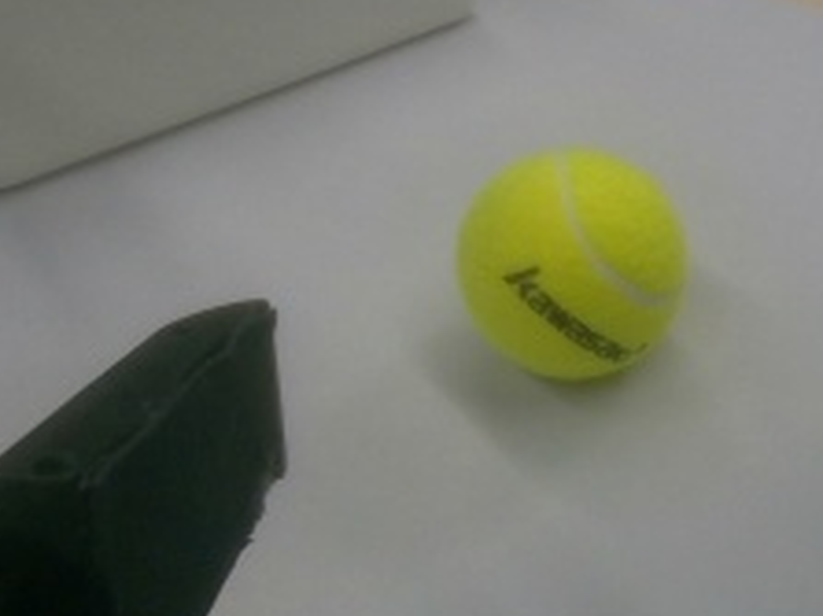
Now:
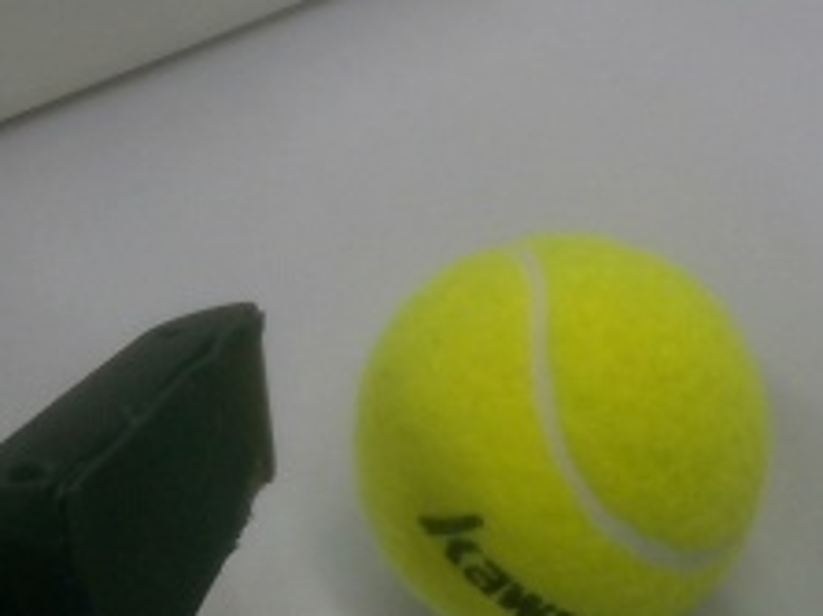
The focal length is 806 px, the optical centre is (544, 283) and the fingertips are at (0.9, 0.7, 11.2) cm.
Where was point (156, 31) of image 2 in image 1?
[261, 73]
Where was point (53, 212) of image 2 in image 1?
[202, 192]
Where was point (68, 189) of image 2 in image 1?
[209, 178]
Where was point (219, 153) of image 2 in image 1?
[312, 155]
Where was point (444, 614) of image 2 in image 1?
[511, 347]
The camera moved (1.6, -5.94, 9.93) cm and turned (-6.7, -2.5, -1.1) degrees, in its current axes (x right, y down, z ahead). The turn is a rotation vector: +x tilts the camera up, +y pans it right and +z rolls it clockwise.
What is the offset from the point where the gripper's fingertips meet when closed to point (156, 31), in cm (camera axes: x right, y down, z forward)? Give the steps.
Same point in image 1: (261, 73)
Lens distortion: small
Corrected for the turn = (261, 73) rotated by (6.7, 2.5, 1.1) degrees = (295, -33)
Disparity in x = 295 - 156 = 139 px
Pixels from centre = 295 - 544 = -249 px
Depth = (focal length * move right - pixels from centre * move ahead) / disparity = (806 * 1.6 - (-249) * 9.93) / 139 = (1289.6 - (-2472.57)) / 139 = 3762.17 / 139 = 27.1 cm
Right of the camera ≈ -13.2 cm
Down from the camera ≈ -8.6 cm
Offset = (right, down, depth) - fingertips = (-13.2, -8.6, 27.1) - (0.9, 0.7, 11.2) = (-14.1, -9.3, 15.9) cm
Is that point where the fingertips would close? no
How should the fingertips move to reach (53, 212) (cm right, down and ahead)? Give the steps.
Same point in image 1: (202, 192)
Lens distortion: small
Corrected for the turn = (202, 192) rotated by (6.7, 2.5, 1.1) degrees = (239, 91)
Disparity in x = 239 - 53 = 186 px
Pixels from centre = 239 - 544 = -305 px
Depth = (focal length * move right - pixels from centre * move ahead) / disparity = (806 * 1.6 - (-305) * 9.93) / 186 = (1289.6 - (-3028.65)) / 186 = 4318.25 / 186 = 23.2 cm
Right of the camera ≈ -14.3 cm
Down from the camera ≈ -2.1 cm
Offset = (right, down, depth) - fingertips = (-14.3, -2.1, 23.2) - (0.9, 0.7, 11.2) = (-15.2, -2.8, 12.0) cm
Is that point where the fingertips would close? no
